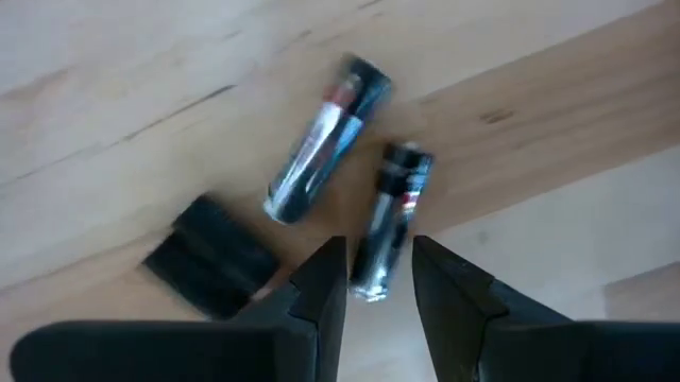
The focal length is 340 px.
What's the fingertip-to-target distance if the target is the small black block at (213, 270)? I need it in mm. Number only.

51

